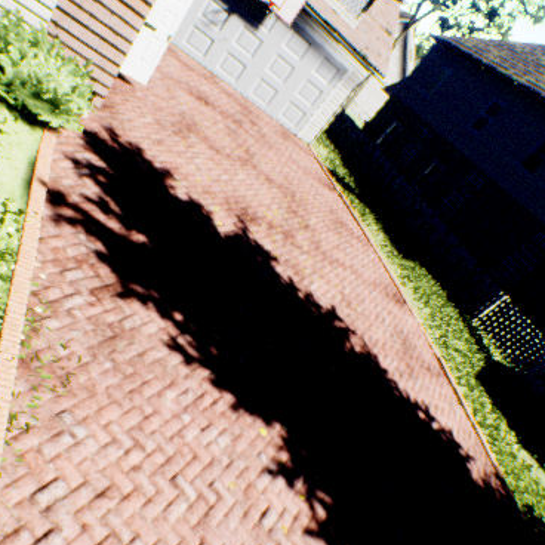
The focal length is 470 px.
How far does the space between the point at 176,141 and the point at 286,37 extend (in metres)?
9.07

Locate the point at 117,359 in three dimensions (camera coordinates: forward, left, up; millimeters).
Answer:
(5102, 1749, -985)

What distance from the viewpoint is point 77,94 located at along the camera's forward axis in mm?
6772

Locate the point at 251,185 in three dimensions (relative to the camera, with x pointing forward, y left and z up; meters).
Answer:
(11.61, 0.57, 1.99)

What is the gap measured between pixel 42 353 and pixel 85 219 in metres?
2.38

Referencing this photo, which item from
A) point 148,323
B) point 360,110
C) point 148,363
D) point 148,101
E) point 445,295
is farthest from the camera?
point 360,110

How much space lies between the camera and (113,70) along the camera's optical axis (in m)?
7.77

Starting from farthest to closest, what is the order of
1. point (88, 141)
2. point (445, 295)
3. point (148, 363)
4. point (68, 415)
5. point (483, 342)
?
point (445, 295) > point (483, 342) > point (88, 141) > point (148, 363) > point (68, 415)

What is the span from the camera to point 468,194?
23.2 m

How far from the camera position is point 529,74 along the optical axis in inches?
957

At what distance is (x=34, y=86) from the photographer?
654 centimetres

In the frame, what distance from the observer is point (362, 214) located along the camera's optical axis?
17619mm

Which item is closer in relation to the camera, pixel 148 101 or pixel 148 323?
pixel 148 323

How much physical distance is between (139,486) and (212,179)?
23.5 feet

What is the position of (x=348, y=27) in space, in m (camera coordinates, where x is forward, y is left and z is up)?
(17.89, -2.51, 8.34)

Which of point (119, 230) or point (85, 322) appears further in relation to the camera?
point (119, 230)

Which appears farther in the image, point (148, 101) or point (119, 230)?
point (148, 101)

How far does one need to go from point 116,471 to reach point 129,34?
647cm

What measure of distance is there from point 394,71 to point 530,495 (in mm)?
54671

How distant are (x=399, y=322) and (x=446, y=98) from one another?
19.0m

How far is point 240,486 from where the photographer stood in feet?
16.8

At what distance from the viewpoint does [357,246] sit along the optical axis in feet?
46.7

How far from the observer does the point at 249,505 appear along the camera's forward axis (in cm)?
504
